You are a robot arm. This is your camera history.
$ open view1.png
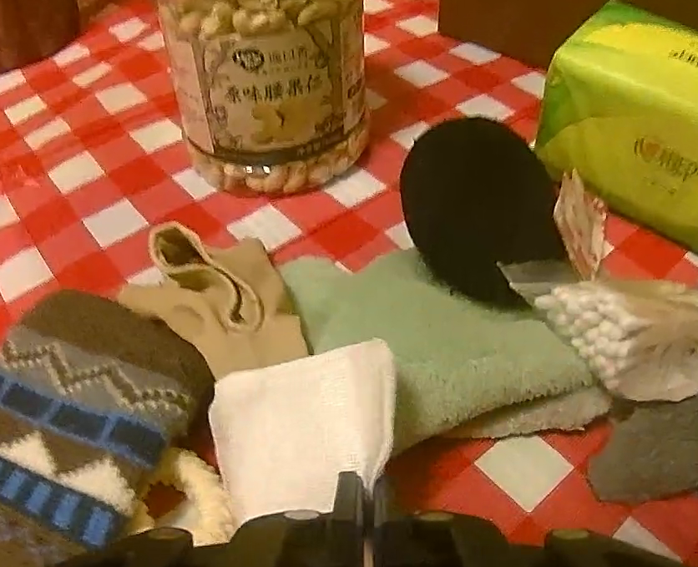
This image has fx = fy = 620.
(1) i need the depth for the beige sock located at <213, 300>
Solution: approximately 22.6 centimeters
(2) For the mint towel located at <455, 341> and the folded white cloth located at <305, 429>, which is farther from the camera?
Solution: the mint towel
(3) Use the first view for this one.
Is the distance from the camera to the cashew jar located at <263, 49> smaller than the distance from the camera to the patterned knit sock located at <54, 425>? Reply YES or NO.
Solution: NO
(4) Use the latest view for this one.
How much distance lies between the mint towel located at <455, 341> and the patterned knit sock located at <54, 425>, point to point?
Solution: approximately 13.9 centimeters
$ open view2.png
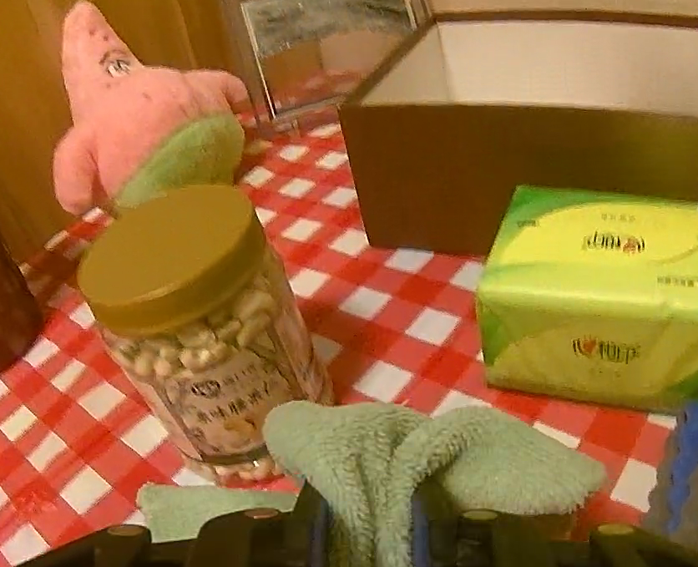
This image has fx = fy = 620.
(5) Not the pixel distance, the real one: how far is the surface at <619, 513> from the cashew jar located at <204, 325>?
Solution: approximately 21.5 centimeters
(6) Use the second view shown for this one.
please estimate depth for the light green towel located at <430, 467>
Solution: approximately 14.4 centimeters
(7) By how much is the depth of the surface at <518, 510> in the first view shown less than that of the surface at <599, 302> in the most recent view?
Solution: 7.3 centimeters
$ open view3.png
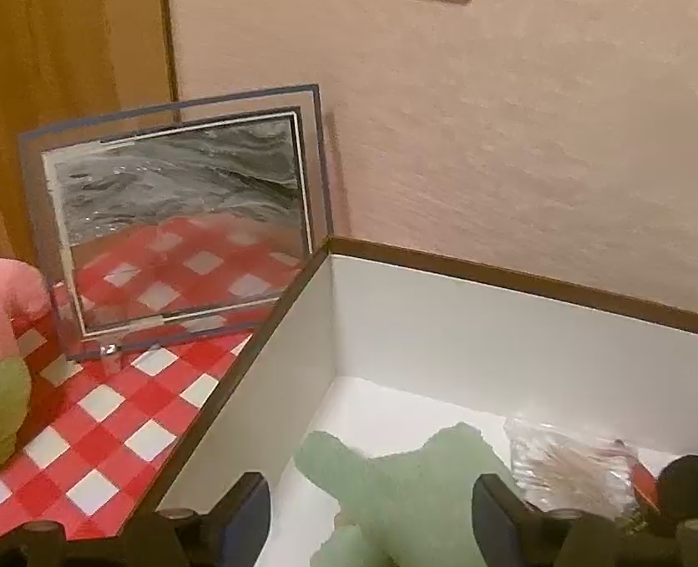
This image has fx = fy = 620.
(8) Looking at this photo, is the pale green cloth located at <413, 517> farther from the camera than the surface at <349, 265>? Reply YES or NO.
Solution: NO
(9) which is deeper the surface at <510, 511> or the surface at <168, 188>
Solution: the surface at <168, 188>
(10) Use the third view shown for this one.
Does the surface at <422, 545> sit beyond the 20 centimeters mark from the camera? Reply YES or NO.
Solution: YES
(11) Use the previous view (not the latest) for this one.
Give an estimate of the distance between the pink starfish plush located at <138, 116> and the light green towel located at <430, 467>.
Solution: approximately 47.5 centimeters
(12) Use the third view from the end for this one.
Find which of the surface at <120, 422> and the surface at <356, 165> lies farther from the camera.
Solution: the surface at <356, 165>
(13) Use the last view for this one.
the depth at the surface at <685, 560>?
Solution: approximately 7.3 centimeters
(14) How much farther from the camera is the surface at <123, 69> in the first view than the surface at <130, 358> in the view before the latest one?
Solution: 12.5 centimeters
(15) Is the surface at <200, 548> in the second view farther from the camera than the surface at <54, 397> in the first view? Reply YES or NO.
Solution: NO
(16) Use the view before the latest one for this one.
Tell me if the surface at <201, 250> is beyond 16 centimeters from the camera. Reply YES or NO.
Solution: YES
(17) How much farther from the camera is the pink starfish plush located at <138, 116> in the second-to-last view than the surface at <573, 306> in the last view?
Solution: 18.6 centimeters
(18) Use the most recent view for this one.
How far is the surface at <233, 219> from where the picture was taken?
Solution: approximately 45.0 centimeters
